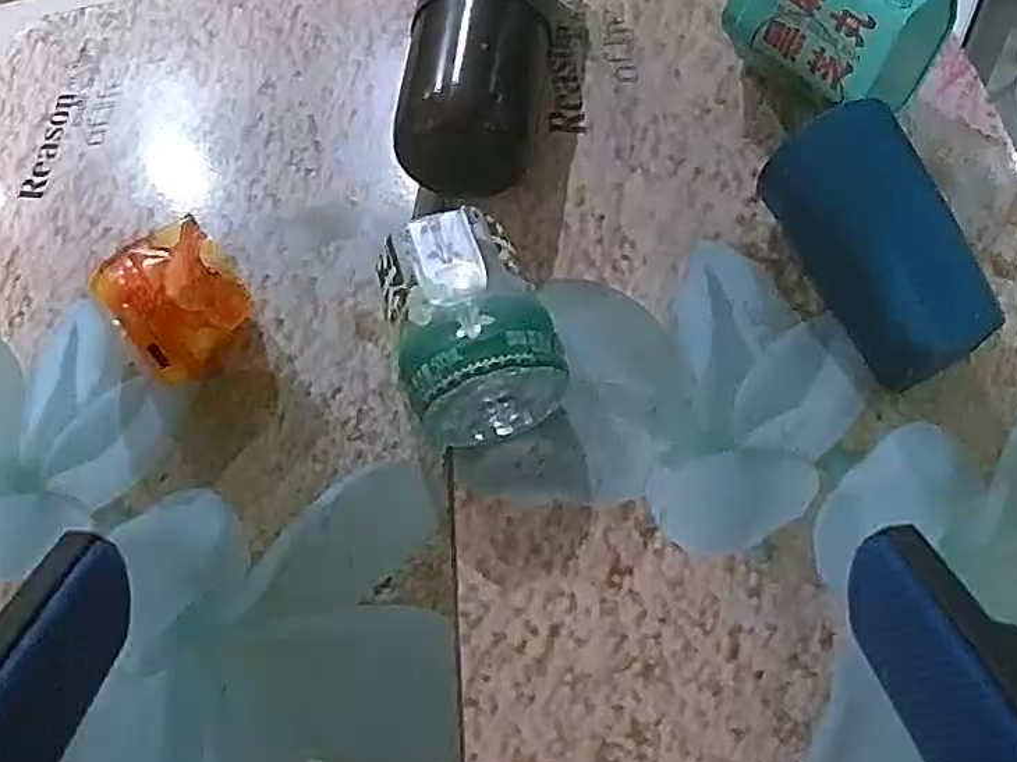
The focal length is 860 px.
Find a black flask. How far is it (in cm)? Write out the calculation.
Pixel: (477, 68)
Edges: (412, 28), (548, 53)
Size in pixels = √((548 − 412)² + (53 − 28)²) = 138 px
Real size ≈ 6.9 cm
Distance from the camera = focal length × real size / size in pixels = 860 × 6.9 / 138 = 43.0 cm
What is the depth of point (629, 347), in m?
0.380
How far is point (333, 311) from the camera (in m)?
0.401
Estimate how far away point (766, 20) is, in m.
0.402
